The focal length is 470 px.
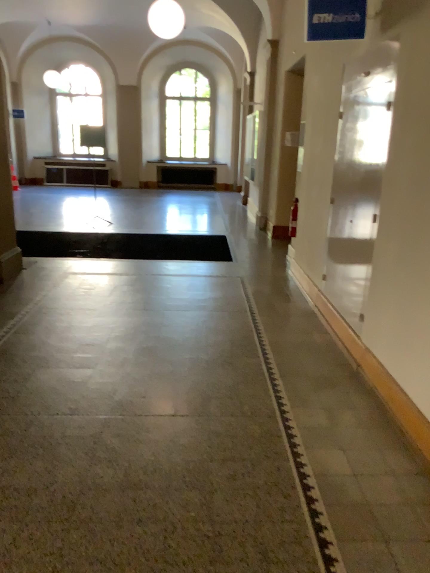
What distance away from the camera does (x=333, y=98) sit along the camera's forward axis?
13.6 feet

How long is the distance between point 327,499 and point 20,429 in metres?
1.63

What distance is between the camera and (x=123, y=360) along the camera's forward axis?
344 centimetres

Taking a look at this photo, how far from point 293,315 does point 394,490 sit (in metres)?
2.34

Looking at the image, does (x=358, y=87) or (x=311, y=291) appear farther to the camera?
(x=311, y=291)

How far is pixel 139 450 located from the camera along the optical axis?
2.45 metres

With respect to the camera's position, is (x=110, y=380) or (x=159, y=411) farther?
(x=110, y=380)

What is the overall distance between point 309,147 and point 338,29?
1444 millimetres

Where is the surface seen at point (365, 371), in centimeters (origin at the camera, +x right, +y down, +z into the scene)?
(101, 61, 318)

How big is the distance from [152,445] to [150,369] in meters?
0.88

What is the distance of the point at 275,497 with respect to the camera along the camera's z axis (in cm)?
214

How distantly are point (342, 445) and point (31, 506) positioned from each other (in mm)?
1554

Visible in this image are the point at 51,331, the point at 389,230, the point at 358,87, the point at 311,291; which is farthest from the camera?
the point at 311,291

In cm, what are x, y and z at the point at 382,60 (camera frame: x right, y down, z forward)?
(110, -143, 308)

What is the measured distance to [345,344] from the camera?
361 cm

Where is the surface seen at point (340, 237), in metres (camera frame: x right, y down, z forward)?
(1.01, -0.35, 3.80)

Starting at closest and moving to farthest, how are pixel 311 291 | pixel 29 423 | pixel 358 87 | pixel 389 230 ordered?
pixel 29 423, pixel 389 230, pixel 358 87, pixel 311 291

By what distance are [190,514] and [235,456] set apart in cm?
45

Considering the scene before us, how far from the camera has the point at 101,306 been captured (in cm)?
450

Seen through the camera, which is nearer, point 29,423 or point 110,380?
point 29,423

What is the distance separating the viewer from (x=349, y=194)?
11.9 ft

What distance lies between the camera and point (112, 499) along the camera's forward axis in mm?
2105

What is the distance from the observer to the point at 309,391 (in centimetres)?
306
